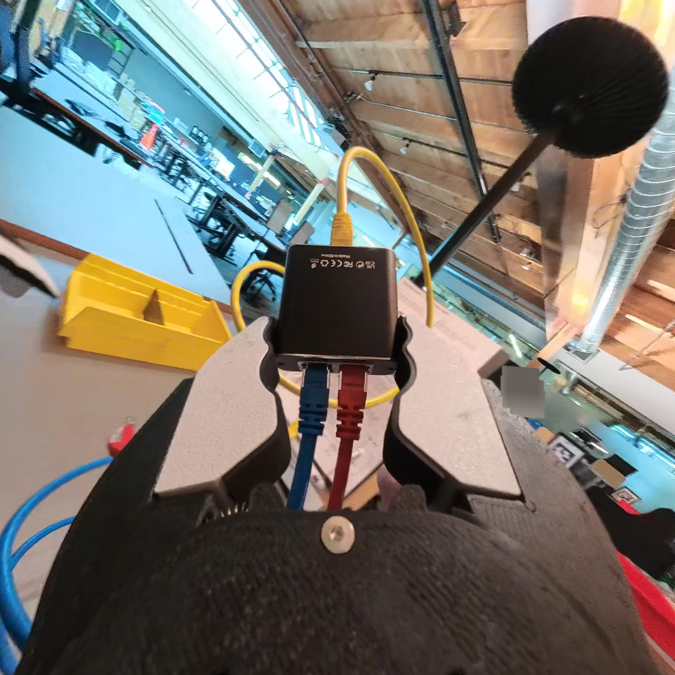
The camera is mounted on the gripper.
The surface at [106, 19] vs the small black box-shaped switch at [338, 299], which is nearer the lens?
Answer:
small black box-shaped switch at [338, 299]
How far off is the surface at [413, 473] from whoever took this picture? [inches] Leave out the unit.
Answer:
2.8
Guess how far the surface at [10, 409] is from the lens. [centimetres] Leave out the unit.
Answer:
37.1
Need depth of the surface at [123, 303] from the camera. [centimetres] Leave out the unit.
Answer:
67.3
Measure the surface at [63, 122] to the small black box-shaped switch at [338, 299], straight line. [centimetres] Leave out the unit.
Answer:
343.8
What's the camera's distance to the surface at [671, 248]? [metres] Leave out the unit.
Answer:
3.105
